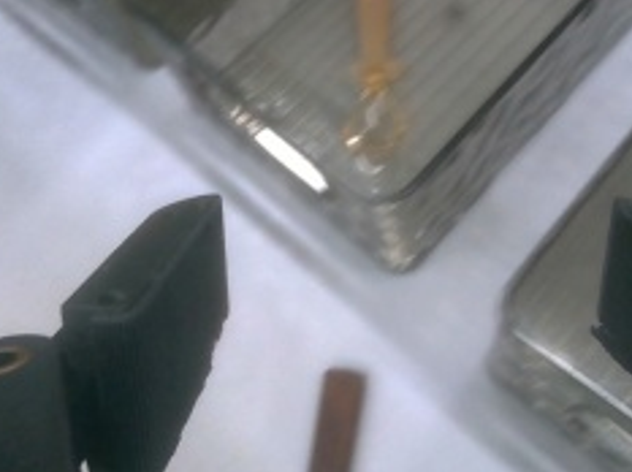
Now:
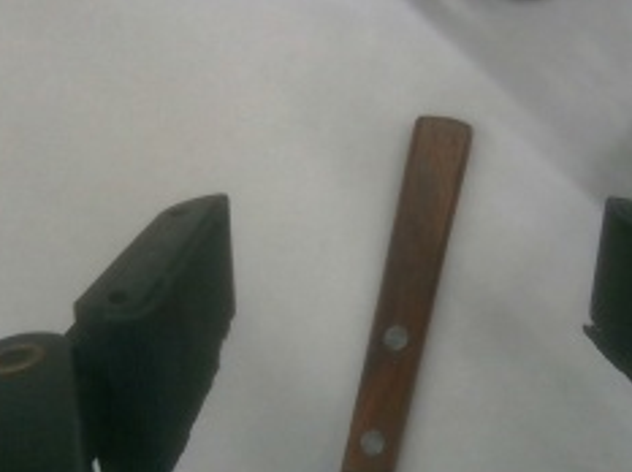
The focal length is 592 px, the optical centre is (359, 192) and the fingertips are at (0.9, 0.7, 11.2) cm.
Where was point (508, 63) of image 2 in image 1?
[392, 322]
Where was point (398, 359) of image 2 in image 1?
out of view
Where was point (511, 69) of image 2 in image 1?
[394, 326]
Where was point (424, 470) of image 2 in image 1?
out of view
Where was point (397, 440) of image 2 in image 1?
out of view
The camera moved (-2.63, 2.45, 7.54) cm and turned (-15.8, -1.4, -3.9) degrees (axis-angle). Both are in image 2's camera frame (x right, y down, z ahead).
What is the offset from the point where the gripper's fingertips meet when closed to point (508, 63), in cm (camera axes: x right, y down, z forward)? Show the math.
In image 1: (392, 322)
Lens distortion: small
Corrected for the turn = (392, 322) rotated by (15.8, 1.4, 3.9) degrees = (402, 159)
Disparity in x = 402 - 508 = -106 px
Pixels from centre = 402 - 359 = 43 px
Depth = (focal length × move right - pixels from centre × move ahead) / disparity = (592 × (-2.63) - 43 × 7.54) / (-106) = (-1556.96 - 324.22) / (-106) = -1881.18 / (-106) = 17.7 cm
Right of the camera = (x - centre x) × depth / focal length = (508 - 359) × 17.7 / 592 = 4.5 cm
Down from the camera = (y - centre y) × depth / focal length = (63 - 192) × 17.7 / 592 = -3.9 cm
From the fingertips = (right, down, depth) - fingertips = (4.5, -3.9, 17.7) - (0.9, 0.7, 11.2) = (3.6, -4.6, 6.5) cm
If I closed now, would that point be between the fingertips? no
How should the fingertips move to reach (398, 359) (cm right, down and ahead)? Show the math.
In image 1: out of view, so can't triangulate
Estimated depth ≈ 15.3 cm
Right of the camera = (x - centre x) × depth / focal length = (398 - 359) × 15.3 / 592 = 1.0 cm
Down from the camera = (y - centre y) × depth / focal length = (359 - 192) × 15.3 / 592 = 4.3 cm
From the fingertips = (right, down, depth) - fingertips = (1.0, 4.3, 15.3) - (0.9, 0.7, 11.2) = (0.1, 3.6, 4.1) cm
If I closed now, would that point be between the fingertips? no
